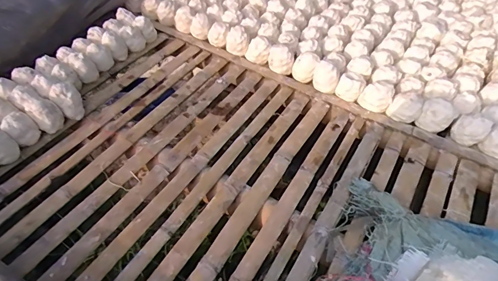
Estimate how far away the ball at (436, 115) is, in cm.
106.1
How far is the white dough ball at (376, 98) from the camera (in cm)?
112.6
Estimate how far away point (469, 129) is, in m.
0.99
